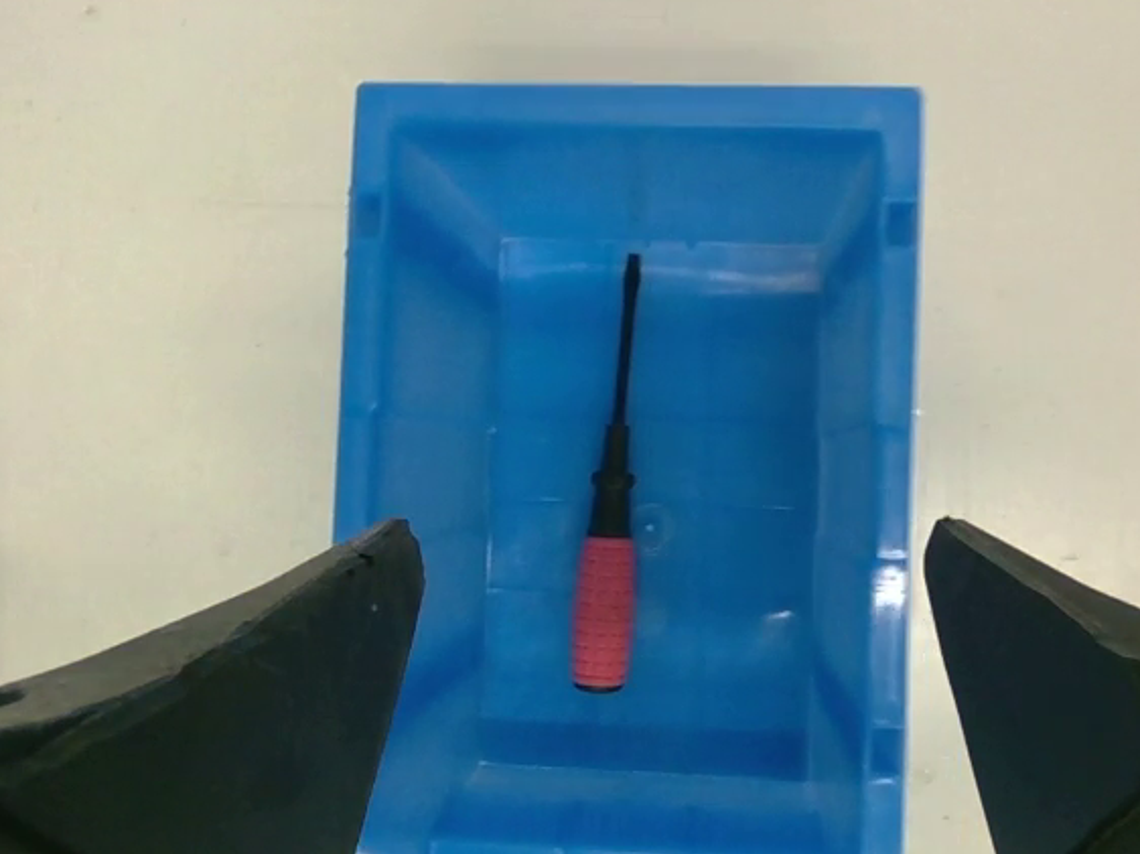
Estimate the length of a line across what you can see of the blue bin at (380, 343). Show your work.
Physical size ≈ 14.9 cm
Opposite edges: (336, 485), (912, 499)
Size in pixels = √((912 - 336)² + (499 - 485)²) = 576 px
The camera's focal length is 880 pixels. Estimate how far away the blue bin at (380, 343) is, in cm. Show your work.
Depth = focal length · physical size / size in pixels = 880 · 14.9 / 576 = 22.8 cm
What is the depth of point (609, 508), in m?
0.323
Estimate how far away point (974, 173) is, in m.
0.338
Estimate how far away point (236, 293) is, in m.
0.347
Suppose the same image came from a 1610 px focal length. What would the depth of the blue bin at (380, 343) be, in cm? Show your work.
Depth = focal length · physical size / size in pixels = 1610 · 14.9 / 576 = 41.6 cm
